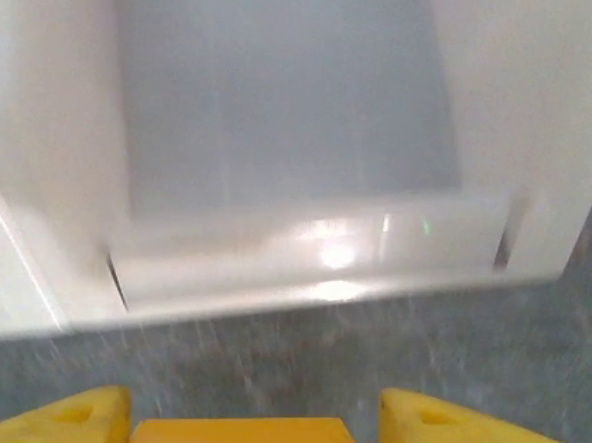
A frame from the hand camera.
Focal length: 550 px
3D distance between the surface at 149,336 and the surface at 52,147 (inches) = 2.9
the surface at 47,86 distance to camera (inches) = 4.2
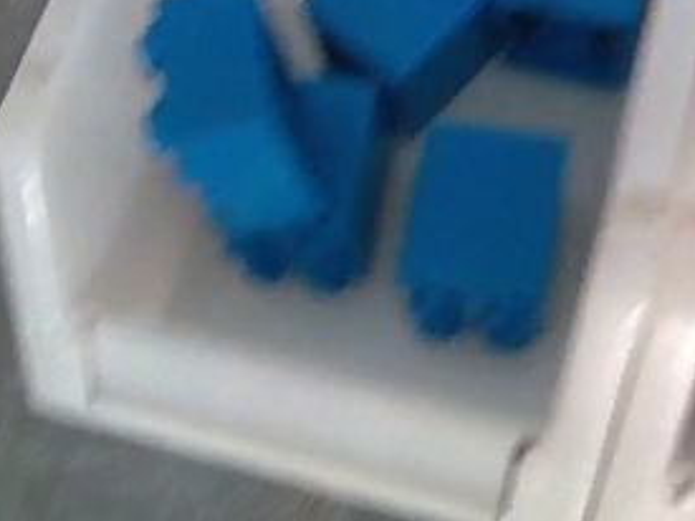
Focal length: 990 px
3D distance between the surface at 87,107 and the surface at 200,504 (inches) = 3.8
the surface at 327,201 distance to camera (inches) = 8.5
